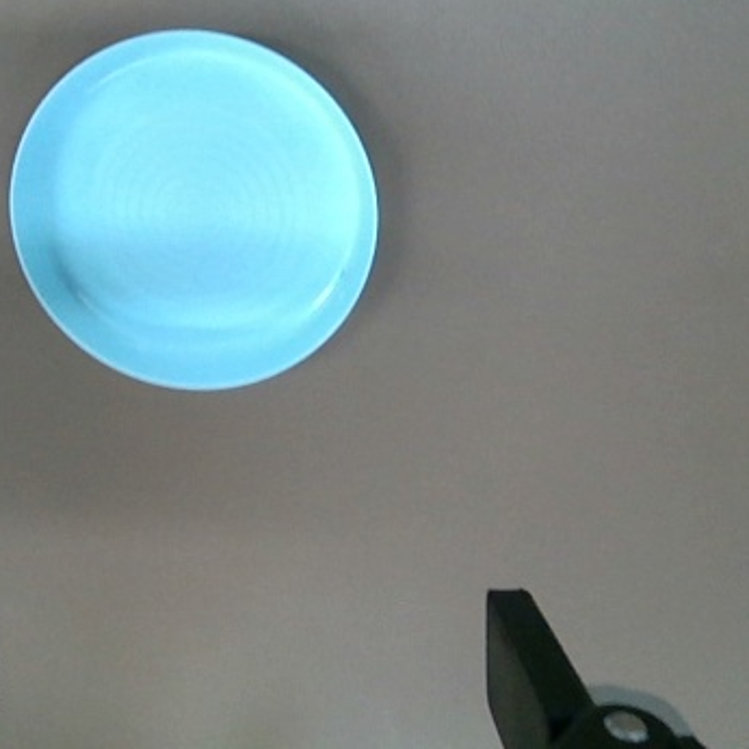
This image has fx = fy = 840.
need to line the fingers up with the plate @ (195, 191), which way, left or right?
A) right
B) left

B

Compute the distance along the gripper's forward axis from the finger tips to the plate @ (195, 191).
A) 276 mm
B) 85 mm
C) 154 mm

A

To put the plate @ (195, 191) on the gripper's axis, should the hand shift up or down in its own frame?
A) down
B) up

B

